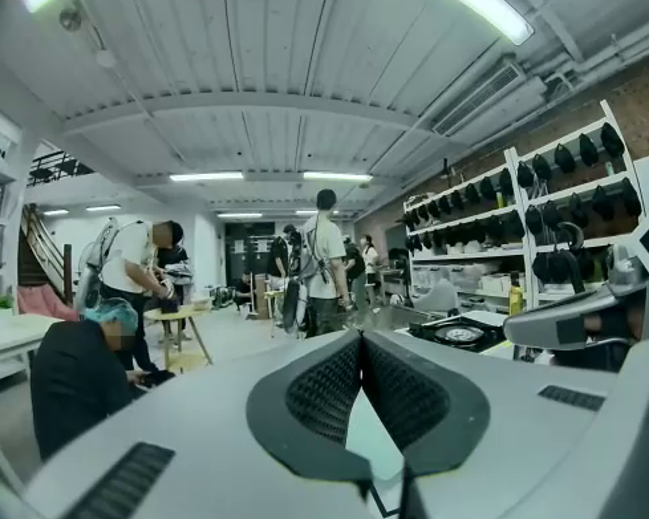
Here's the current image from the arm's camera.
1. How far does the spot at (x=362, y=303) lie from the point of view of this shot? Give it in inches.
I'd estimate 119.7 inches.
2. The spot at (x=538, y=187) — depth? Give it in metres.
1.403 metres, roughly.
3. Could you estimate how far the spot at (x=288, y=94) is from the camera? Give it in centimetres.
It's about 185.3 centimetres away.
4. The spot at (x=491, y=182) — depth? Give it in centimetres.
About 171.0 centimetres.
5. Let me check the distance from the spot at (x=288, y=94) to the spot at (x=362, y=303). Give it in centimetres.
~297.9 centimetres
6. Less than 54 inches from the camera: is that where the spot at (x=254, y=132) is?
No.
